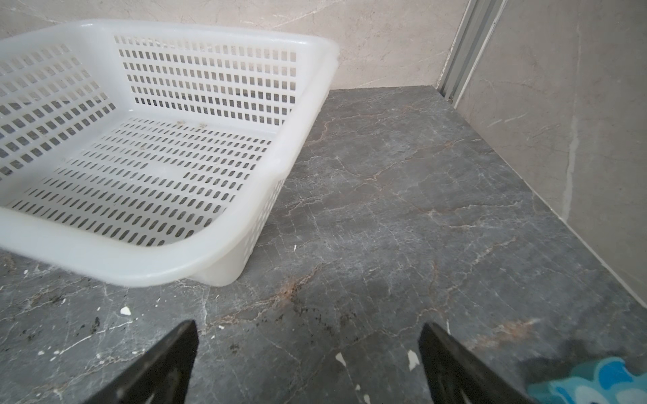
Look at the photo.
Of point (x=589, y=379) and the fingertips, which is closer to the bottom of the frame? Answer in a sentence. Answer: Point (x=589, y=379) is closer to the bottom edge than the fingertips.
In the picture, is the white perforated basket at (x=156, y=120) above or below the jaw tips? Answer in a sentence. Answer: The white perforated basket at (x=156, y=120) appears above the jaw tips in the picture.
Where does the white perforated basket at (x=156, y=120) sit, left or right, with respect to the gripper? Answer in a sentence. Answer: I'd say left.
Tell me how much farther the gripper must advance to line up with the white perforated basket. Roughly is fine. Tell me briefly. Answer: Approximately 11 inches.
